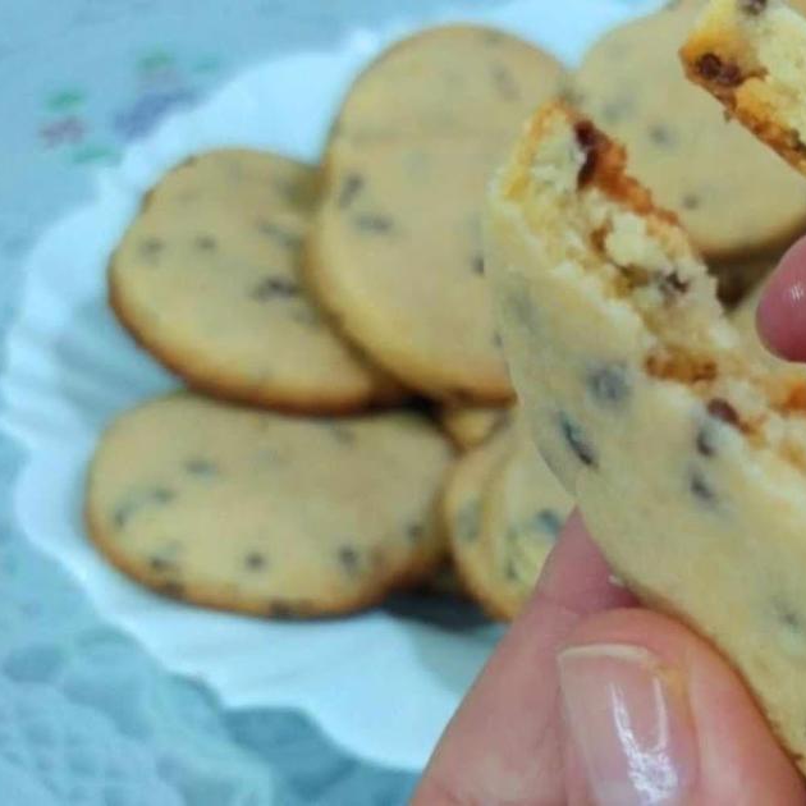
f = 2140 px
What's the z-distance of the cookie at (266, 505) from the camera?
30.7 centimeters

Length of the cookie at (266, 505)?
5.0 centimeters

